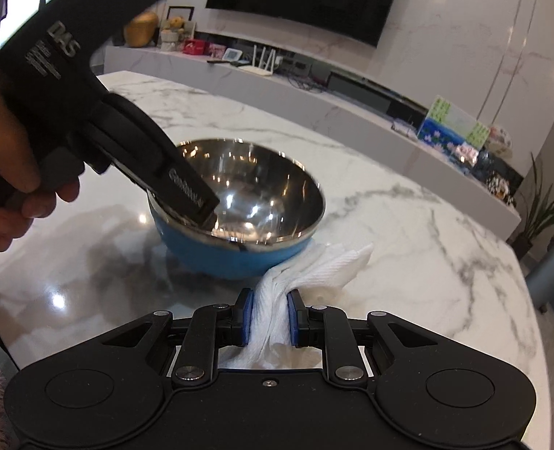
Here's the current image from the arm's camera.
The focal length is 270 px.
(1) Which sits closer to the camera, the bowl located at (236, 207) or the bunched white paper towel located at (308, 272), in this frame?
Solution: Looks like the bunched white paper towel.
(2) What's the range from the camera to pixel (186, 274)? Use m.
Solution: Maybe 0.200 m.
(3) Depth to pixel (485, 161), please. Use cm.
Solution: Estimated at 117.5 cm.
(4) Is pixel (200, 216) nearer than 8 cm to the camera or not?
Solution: No.
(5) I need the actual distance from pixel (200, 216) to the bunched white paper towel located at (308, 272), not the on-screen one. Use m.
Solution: Roughly 0.066 m in a straight line.
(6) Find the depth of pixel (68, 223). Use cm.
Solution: It's about 19.7 cm away.
